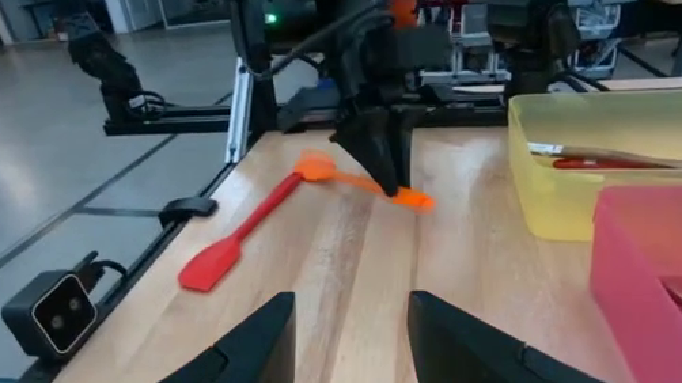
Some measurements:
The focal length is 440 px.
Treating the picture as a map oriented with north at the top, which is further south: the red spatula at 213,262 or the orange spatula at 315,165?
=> the red spatula
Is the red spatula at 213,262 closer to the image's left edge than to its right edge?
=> yes
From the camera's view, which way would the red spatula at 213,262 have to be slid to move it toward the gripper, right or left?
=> right
